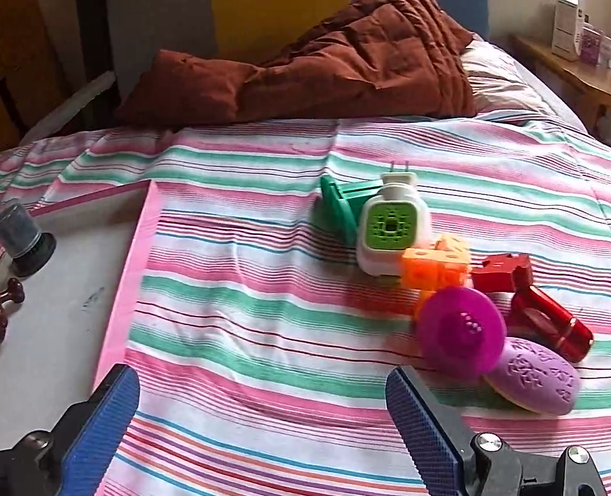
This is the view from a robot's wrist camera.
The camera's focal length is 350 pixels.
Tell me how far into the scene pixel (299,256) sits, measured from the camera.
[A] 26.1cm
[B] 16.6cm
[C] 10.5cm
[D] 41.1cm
[A] 26.1cm

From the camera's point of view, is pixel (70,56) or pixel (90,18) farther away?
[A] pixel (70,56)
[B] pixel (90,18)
[A] pixel (70,56)

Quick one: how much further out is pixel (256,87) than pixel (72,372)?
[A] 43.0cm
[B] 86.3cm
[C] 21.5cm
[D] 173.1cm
[C] 21.5cm

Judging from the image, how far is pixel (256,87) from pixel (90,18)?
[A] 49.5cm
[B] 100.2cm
[B] 100.2cm

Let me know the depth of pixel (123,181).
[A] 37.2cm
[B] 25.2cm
[A] 37.2cm

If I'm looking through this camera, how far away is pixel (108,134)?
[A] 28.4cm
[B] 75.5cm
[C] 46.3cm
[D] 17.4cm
[C] 46.3cm

